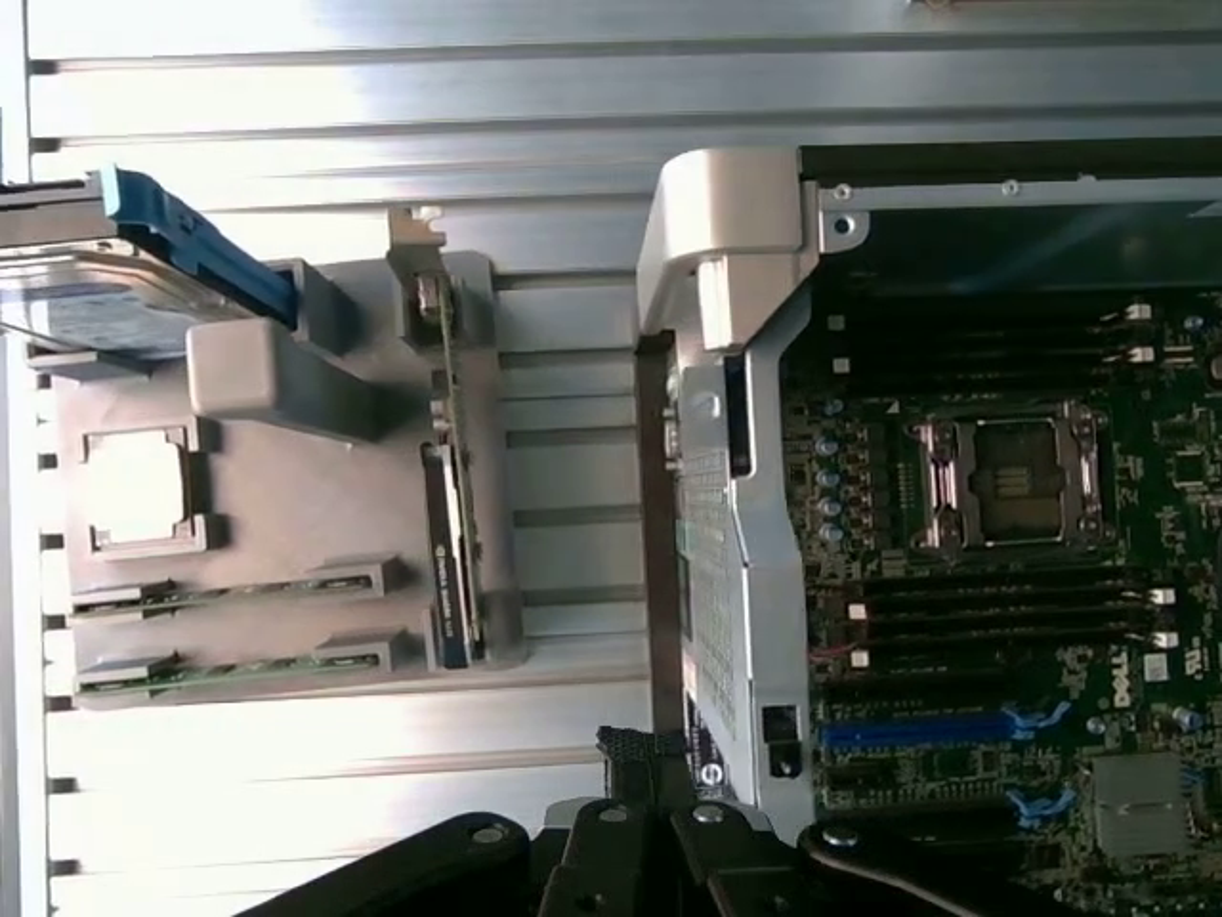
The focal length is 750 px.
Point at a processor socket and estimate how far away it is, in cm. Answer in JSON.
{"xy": [1012, 478], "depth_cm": 36.3}
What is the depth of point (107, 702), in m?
0.365
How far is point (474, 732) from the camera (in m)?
0.370
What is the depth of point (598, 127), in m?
0.388
